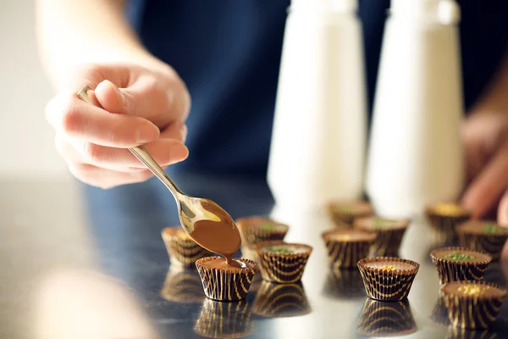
How big is the spoon seen at column 193, row 208 along its longest side? A rough figure will do.
=> about 14 cm
Confirm or deny: the ridged chocolate cup seen at column 472, row 306 is wider than 4 cm.
=> no
longest dimension the spoon handle
A rough figure will do.
=> about 8 cm
What depth does the camera see the spoon seen at column 193, row 208 at? A rough figure will do.
=> about 63 cm
